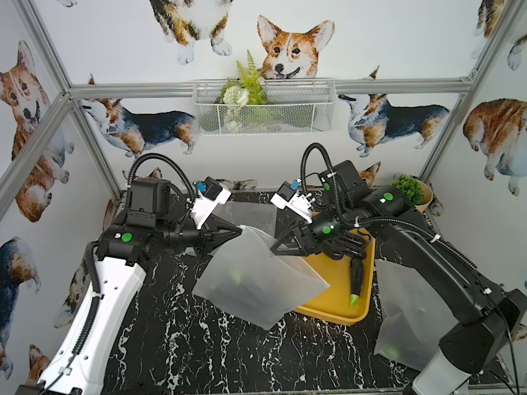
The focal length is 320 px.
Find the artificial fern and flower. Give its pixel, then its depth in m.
(248, 88), 0.833 m
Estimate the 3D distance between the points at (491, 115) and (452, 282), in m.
0.712
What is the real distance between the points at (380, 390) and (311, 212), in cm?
51.3
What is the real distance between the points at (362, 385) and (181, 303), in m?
0.537
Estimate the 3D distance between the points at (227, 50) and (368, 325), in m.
0.863
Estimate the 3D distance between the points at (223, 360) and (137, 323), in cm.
27.3
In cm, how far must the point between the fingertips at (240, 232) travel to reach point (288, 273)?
13.0
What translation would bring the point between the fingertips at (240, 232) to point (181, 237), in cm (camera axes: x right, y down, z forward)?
-10.4, 0.6, -8.6
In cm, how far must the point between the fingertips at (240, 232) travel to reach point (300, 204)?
13.8
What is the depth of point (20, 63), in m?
0.773
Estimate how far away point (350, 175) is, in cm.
58.2
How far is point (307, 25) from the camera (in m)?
0.845
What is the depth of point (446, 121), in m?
1.062
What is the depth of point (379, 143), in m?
1.138
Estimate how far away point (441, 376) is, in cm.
57.7
